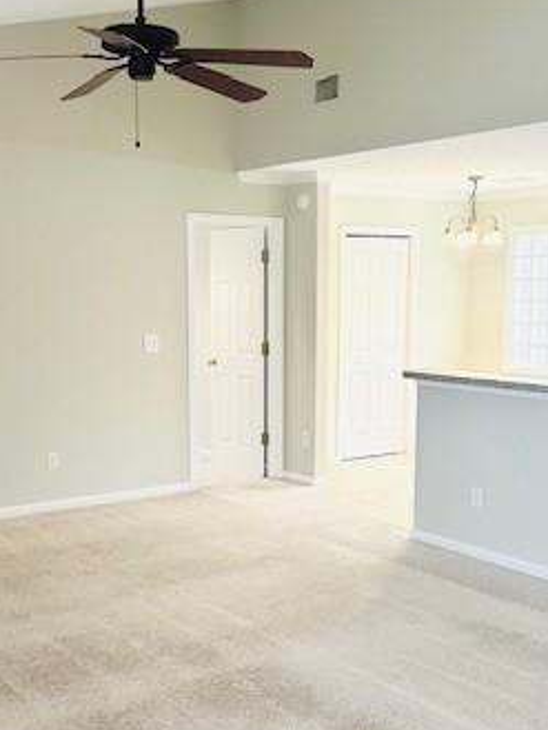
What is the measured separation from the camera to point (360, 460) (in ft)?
28.5

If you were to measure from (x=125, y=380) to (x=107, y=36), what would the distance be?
142 inches

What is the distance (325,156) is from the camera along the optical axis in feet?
21.4

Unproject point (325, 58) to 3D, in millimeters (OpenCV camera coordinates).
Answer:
(330, -1964, 6373)

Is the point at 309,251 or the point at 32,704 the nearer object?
the point at 32,704

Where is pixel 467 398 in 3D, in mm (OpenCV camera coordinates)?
(1150, 202, 5730)

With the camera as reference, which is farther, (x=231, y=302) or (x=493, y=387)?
(x=231, y=302)

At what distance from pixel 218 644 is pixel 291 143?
385cm

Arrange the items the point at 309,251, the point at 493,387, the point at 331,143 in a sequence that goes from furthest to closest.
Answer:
the point at 309,251, the point at 331,143, the point at 493,387

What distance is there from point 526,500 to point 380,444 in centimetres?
360

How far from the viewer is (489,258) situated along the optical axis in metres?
9.26

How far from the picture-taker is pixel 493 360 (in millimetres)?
9190

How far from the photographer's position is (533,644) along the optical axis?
14.0ft

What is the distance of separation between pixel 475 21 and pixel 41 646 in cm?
386

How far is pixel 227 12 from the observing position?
730 cm

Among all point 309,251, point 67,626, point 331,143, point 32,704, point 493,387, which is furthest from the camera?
point 309,251

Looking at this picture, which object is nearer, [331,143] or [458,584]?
[458,584]

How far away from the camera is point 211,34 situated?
23.8 ft

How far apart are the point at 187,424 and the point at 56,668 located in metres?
3.54

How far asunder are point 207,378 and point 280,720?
15.8 ft

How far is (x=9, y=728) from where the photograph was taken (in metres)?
3.45

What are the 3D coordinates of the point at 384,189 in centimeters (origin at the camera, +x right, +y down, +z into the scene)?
(96, -150, 843)

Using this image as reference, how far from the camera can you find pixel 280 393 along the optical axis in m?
7.92
